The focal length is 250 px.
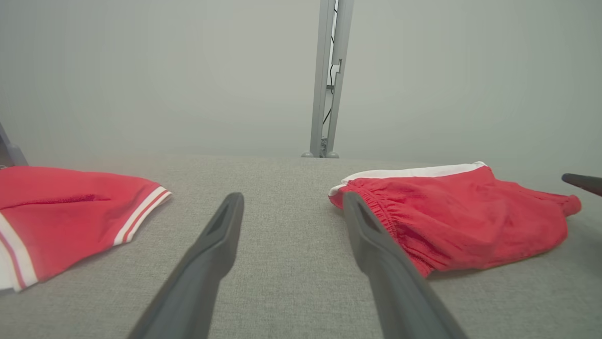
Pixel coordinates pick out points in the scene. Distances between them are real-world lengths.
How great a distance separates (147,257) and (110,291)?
0.127ft

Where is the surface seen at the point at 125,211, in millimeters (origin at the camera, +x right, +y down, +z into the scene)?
(-188, 45, 259)

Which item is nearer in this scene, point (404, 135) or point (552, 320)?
point (552, 320)

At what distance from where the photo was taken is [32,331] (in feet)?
0.544

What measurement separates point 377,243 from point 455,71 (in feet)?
2.481

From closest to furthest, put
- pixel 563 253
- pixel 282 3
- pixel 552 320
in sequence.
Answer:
pixel 552 320 < pixel 563 253 < pixel 282 3

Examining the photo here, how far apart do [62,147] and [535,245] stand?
1137 mm

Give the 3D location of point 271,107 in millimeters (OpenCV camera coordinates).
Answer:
(-84, -173, 710)

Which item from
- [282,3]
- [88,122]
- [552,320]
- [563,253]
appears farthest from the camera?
[88,122]

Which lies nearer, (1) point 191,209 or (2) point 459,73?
(1) point 191,209

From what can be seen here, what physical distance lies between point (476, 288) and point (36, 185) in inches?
17.65

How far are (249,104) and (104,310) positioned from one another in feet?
1.961

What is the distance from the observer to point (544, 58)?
0.637 m

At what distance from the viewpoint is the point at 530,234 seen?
0.779 feet

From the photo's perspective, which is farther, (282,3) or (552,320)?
(282,3)

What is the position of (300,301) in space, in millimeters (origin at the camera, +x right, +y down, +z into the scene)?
(-1, 107, 197)

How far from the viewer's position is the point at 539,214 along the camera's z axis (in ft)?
0.864

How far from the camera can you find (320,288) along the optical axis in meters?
0.208

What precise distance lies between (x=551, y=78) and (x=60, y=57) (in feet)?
4.315

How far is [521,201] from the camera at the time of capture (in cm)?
28.1

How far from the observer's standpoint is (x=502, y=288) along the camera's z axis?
214mm

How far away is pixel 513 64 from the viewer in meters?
0.649

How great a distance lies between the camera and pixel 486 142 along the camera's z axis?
757mm
